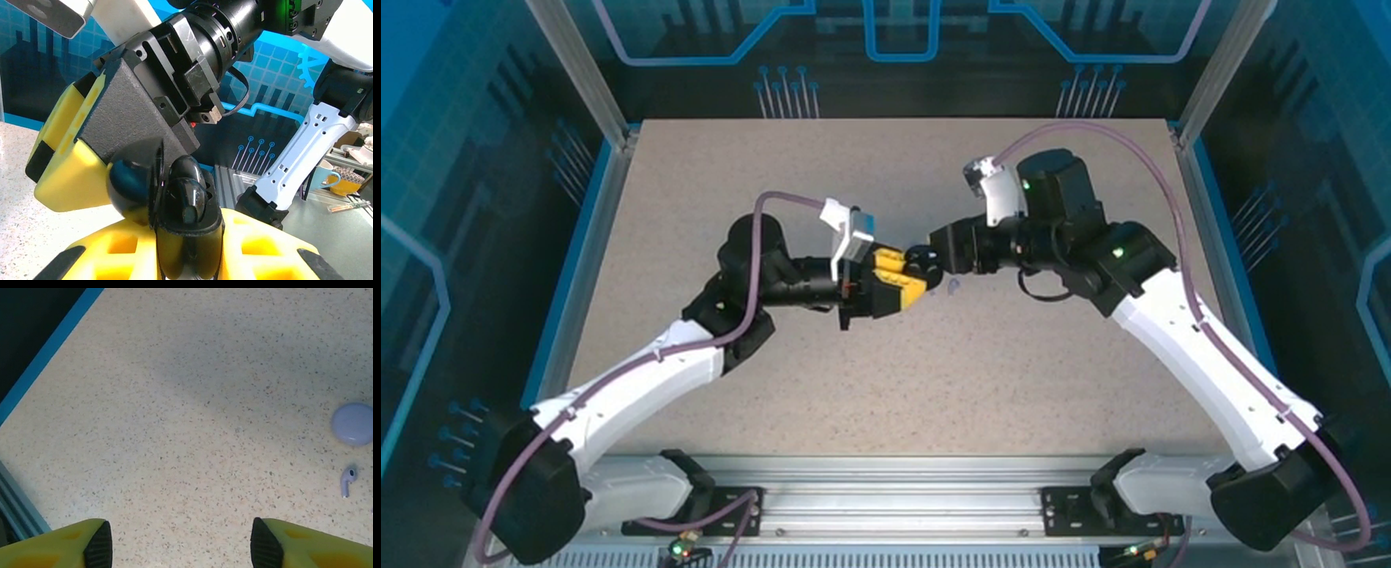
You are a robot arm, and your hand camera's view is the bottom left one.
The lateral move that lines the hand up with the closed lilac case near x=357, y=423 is 19.4 centimetres to the right.
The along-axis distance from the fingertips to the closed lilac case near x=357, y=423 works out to 23.5 centimetres.
